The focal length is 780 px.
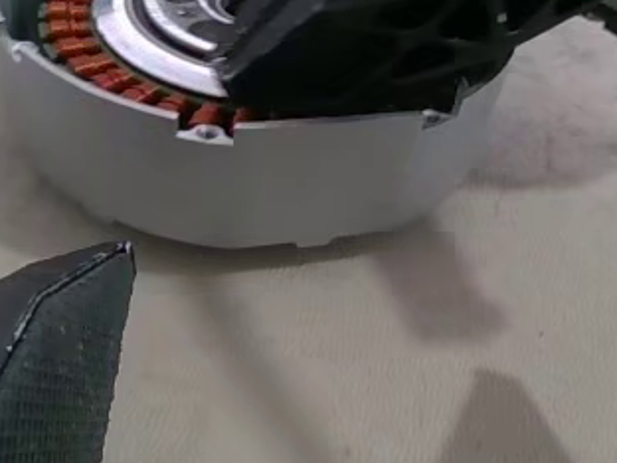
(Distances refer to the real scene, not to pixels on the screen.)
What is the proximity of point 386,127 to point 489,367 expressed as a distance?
0.137 ft

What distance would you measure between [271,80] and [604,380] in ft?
0.233

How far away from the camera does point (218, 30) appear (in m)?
0.124

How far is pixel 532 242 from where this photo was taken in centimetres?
14.6

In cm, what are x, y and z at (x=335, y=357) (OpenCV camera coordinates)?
(0.4, 1.9, 12.0)

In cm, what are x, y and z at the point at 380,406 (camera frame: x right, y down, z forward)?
(1.1, 2.6, 11.6)

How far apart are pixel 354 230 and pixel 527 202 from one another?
0.137 ft

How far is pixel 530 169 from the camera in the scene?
16.0 cm

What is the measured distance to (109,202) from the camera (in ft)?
0.413

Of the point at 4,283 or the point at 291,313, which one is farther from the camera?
the point at 291,313

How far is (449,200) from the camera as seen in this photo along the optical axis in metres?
0.149

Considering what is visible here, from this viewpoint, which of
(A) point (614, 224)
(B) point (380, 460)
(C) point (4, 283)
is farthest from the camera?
(A) point (614, 224)

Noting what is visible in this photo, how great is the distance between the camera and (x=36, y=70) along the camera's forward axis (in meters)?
0.116

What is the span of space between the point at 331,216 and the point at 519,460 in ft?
0.152

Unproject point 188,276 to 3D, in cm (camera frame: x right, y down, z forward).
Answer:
(-2.0, 0.7, 12.9)

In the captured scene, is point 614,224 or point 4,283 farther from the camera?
point 614,224

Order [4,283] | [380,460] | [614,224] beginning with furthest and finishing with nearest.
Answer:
[614,224]
[380,460]
[4,283]

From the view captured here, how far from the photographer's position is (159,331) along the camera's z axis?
0.392ft

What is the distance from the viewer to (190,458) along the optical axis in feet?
0.353

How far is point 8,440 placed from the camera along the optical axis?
65 millimetres

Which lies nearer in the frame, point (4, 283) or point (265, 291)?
point (4, 283)

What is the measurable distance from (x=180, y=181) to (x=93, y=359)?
3.8 centimetres

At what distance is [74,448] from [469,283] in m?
0.077
